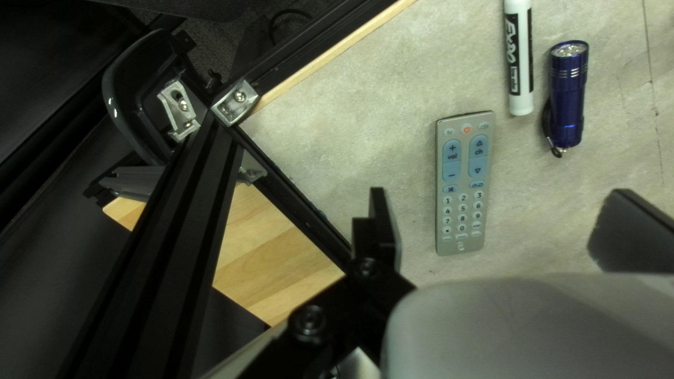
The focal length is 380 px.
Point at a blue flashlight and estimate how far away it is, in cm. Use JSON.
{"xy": [562, 112], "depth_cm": 30.6}
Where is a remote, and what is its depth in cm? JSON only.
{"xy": [464, 131], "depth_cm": 30.8}
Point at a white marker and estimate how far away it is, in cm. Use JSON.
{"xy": [518, 45], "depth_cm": 27.3}
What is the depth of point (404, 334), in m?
0.07
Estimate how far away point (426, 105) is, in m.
0.31
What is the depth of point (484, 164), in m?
0.33
